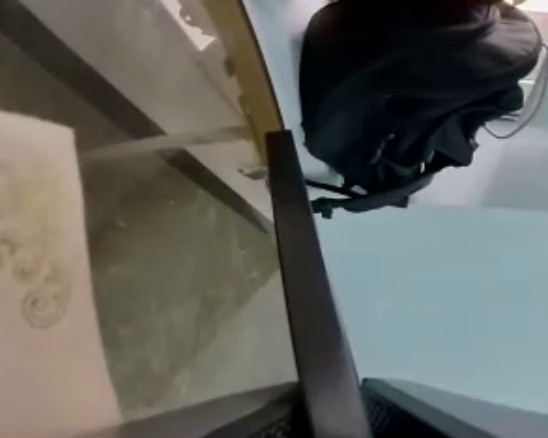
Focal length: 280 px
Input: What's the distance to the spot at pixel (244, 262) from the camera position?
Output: Approximately 97.3 centimetres
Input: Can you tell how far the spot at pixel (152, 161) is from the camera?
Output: Approximately 62.8 centimetres
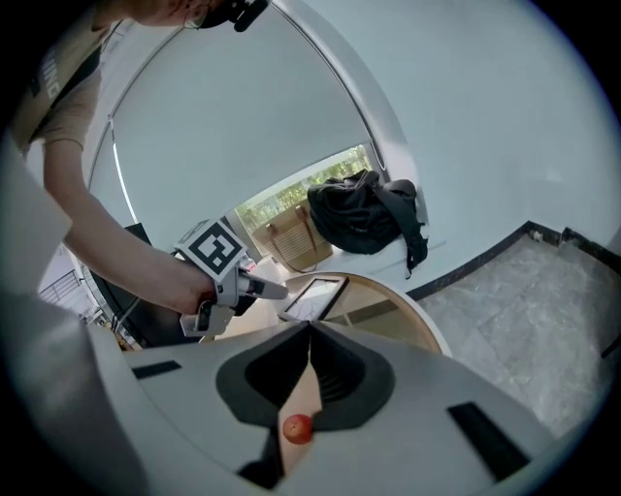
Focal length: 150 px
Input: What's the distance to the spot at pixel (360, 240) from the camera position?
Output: Approximately 49.0 centimetres
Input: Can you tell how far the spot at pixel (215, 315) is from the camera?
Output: Approximately 17.4 centimetres
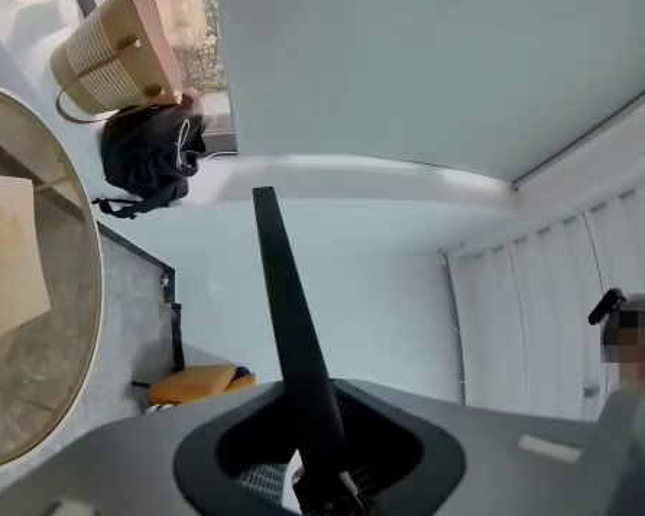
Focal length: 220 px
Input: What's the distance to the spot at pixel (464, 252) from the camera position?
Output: Approximately 200.7 centimetres
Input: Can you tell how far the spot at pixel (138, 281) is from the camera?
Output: Approximately 115.2 centimetres
